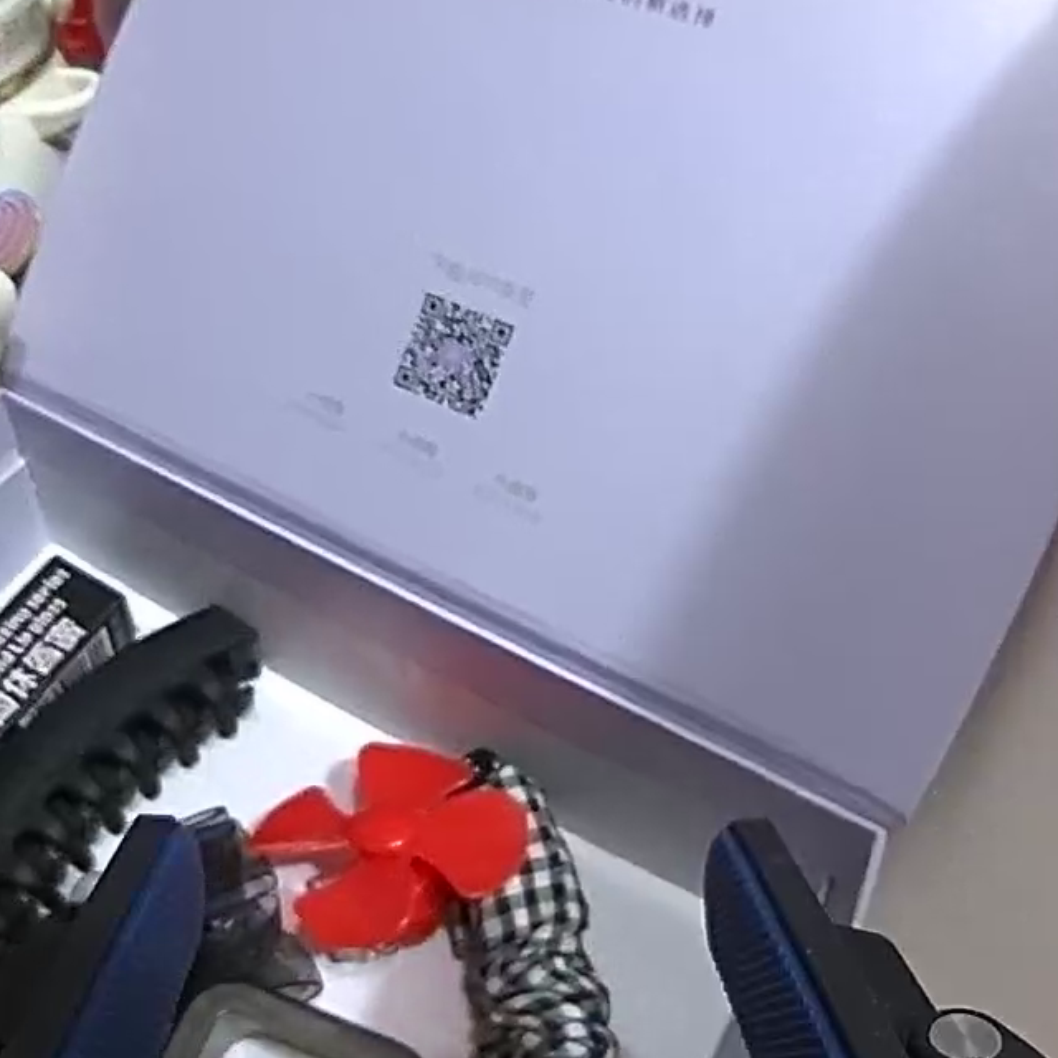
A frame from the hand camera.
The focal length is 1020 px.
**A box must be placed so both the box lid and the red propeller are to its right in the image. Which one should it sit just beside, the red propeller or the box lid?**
The red propeller

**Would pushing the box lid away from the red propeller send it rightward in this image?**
Yes

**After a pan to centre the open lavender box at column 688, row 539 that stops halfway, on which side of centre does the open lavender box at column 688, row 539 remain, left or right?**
Right

